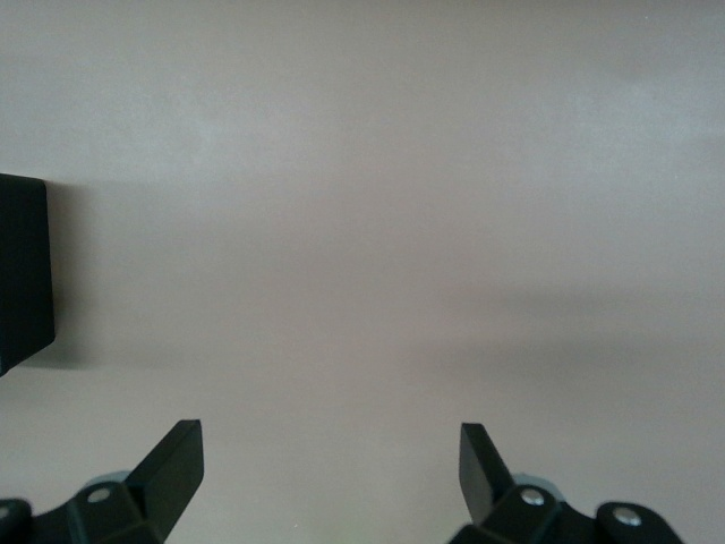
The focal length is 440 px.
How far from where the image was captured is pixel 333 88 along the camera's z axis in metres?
0.536

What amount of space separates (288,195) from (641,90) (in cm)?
45.5

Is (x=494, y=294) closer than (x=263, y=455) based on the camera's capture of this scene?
Yes

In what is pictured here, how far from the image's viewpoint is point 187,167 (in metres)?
0.554

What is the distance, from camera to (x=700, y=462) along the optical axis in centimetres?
61.4

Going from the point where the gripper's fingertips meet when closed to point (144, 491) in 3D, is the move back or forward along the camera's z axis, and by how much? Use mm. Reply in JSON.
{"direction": "back", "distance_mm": 52}

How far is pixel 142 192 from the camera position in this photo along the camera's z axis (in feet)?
1.837

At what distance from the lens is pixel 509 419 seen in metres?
0.607

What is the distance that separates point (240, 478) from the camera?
628mm

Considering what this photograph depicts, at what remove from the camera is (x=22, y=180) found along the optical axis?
1.696ft

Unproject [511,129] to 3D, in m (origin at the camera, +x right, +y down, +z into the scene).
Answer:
(0.181, -0.179, 0.541)

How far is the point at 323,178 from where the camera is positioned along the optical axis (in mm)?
554

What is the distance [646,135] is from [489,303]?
28.3cm

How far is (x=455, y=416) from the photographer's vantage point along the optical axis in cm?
60.7

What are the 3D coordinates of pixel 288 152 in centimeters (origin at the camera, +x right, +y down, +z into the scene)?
(-9.7, -15.2, 54.9)

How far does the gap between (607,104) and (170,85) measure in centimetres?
54.0

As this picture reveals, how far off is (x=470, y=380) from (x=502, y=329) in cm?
8.2

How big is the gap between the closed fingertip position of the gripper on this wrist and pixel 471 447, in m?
0.055

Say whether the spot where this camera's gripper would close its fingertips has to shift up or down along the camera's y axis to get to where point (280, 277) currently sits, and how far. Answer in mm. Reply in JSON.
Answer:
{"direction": "up", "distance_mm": 55}

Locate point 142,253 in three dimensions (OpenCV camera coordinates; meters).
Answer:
(-0.294, -0.027, 0.573)

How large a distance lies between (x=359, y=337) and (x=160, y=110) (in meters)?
0.383

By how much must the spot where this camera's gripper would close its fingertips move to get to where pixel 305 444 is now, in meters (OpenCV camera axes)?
(-0.074, 0.182, 0.453)

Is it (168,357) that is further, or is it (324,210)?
(168,357)

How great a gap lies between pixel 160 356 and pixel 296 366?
18.7 cm

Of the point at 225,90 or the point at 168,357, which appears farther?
the point at 168,357
